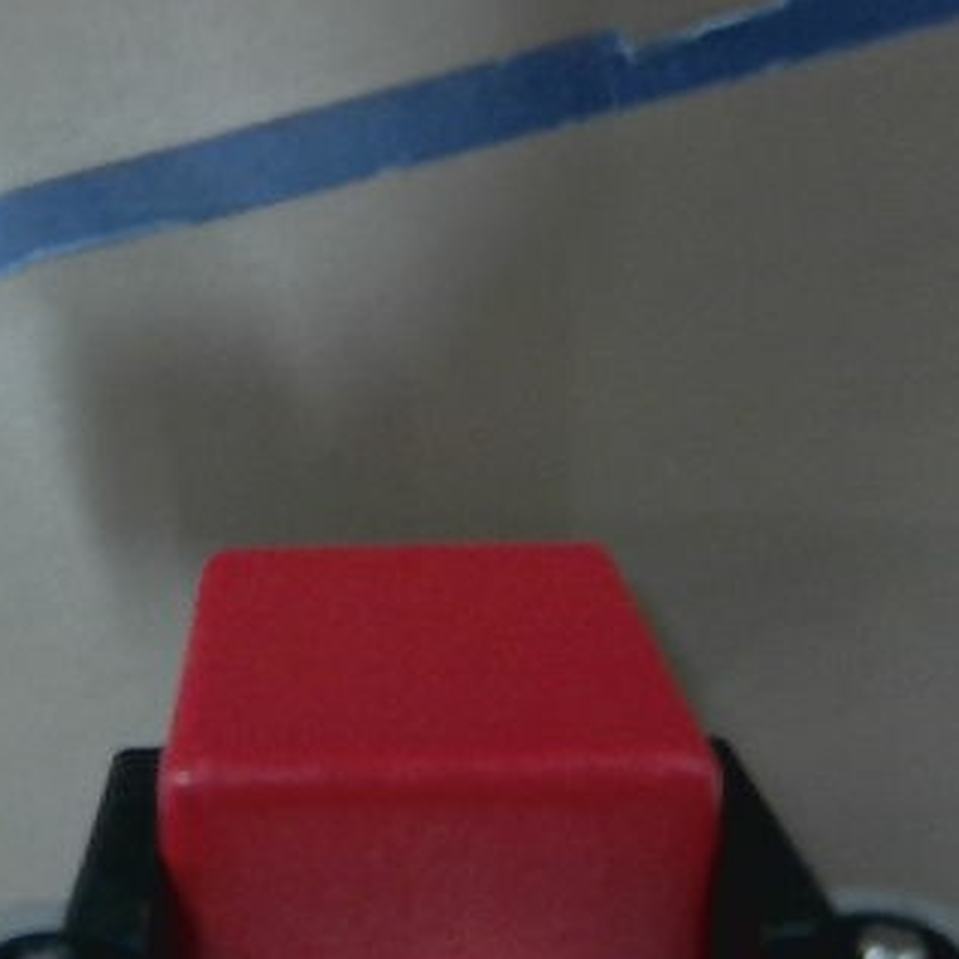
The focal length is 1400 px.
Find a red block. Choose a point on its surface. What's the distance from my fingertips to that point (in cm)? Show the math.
Where the fingertips would meet: pixel (416, 820), depth ≈ 16.0 cm
Red block: pixel (437, 782), depth ≈ 12.5 cm
Ahead = object depth - fingertip depth = 12.5 - 16.0 = -3.5 cm
Right of the fingertips ≈ -0.1 cm
Down from the fingertips ≈ -1.6 cm
Straight-line distance = √(ahead² + right² + down²) = √((-3.5)² + (-0.1)² + (-1.6)²) = 3.8 cm
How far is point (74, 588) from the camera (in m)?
0.19
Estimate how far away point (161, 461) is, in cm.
18.4
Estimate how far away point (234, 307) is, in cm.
17.9
